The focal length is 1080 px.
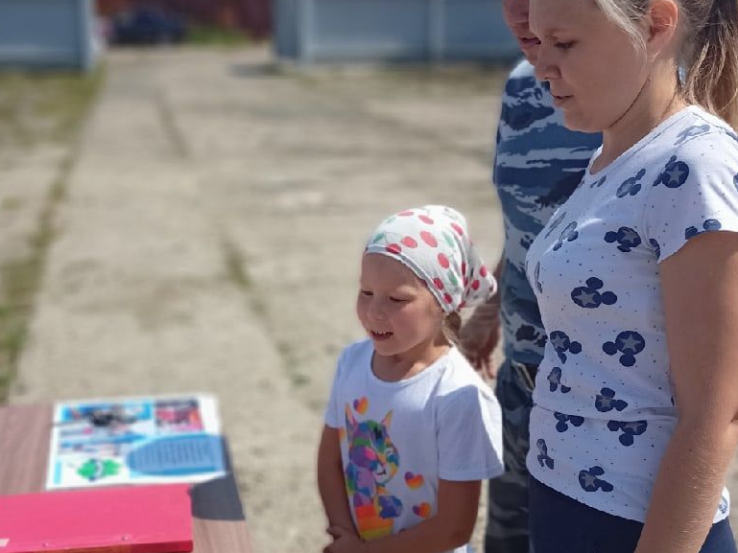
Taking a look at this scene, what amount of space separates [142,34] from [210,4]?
559cm

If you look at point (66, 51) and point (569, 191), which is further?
point (66, 51)

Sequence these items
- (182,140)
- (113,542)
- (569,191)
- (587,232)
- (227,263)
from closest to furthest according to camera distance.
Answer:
(587,232), (113,542), (569,191), (227,263), (182,140)

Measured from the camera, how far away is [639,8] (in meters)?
1.48

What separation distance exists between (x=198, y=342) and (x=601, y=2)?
492 cm

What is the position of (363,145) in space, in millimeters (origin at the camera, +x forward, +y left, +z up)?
(14579, 95, 1750)

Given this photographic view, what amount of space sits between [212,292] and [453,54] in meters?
21.5

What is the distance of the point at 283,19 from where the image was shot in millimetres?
29207

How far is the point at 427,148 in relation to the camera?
564 inches

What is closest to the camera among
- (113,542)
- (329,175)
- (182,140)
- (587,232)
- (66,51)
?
(587,232)

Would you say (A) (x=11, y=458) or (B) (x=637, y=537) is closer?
(B) (x=637, y=537)

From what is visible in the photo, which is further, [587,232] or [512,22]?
[512,22]

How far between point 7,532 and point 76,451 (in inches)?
17.4

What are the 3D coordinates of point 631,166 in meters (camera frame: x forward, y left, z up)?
(1.50, -0.35, 0.15)

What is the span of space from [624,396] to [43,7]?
2549cm

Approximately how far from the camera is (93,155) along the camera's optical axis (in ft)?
43.5

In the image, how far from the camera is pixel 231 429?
16.1ft

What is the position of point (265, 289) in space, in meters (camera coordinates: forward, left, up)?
(7.35, 0.71, -0.09)

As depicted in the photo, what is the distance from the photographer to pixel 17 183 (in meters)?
11.2

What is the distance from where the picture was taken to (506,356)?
2485mm

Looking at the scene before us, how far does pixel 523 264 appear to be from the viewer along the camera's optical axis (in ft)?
7.94

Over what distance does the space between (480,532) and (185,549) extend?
83.8 inches

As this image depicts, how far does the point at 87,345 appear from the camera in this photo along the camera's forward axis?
5973 millimetres
